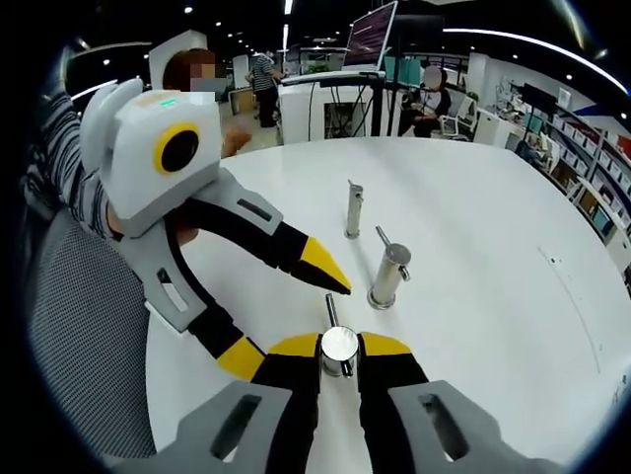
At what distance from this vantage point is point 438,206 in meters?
0.284

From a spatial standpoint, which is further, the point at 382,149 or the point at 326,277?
the point at 382,149

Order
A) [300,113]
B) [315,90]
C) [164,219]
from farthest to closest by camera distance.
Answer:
[300,113], [315,90], [164,219]

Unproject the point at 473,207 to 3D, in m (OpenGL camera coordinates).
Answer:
(0.245, 0.057, -0.286)

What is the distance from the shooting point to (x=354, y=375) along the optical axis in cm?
13.8

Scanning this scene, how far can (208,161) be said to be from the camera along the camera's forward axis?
0.327 feet

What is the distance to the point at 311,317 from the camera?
6.88 inches

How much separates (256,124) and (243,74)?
6.460 feet

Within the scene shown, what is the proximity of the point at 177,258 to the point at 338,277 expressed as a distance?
0.337 feet

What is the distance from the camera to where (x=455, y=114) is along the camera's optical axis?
1.728 metres

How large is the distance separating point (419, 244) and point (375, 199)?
0.097m

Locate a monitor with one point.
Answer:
(370, 38)

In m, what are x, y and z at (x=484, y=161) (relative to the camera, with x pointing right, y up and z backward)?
(0.457, 0.234, -0.450)

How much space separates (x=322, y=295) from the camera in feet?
0.623

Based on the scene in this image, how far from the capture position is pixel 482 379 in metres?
0.117

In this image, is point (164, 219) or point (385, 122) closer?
point (164, 219)

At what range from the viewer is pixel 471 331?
0.153 m

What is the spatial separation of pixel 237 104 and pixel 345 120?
3.339m
